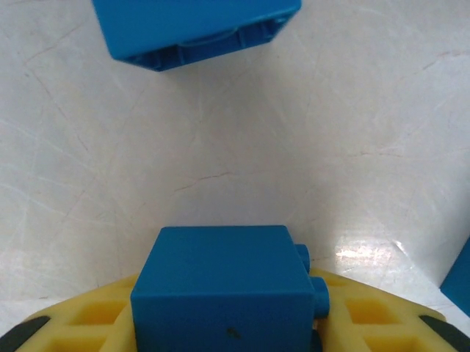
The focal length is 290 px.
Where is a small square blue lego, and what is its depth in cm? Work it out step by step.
Pixel: (217, 289)
Opposite edges: (133, 289), (315, 288)
Span in the image = sqrt((315 - 133)^2 + (289 - 288)^2) = 182 px
Real span: about 3.9 cm
Depth = focal length * real span / span in the image = 290 * 3.9 / 182 = 6.2 cm
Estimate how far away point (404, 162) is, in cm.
8.4
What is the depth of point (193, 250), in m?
0.08
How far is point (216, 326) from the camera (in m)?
0.06
